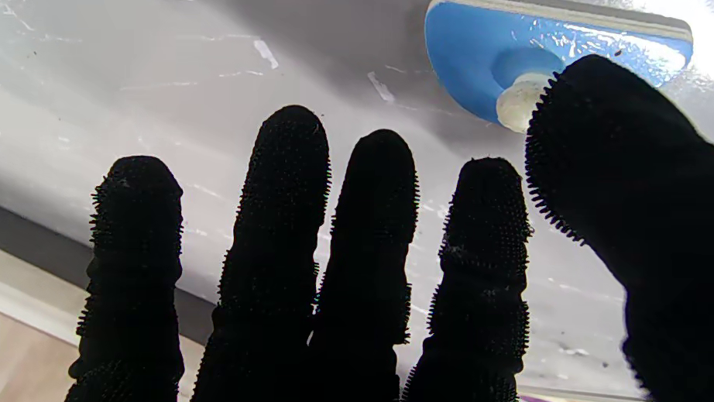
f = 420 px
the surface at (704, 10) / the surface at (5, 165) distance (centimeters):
41.5
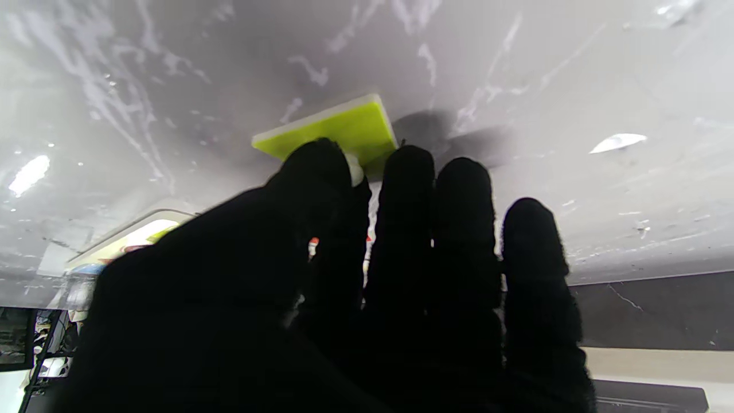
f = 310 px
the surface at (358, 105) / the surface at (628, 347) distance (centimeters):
50.2
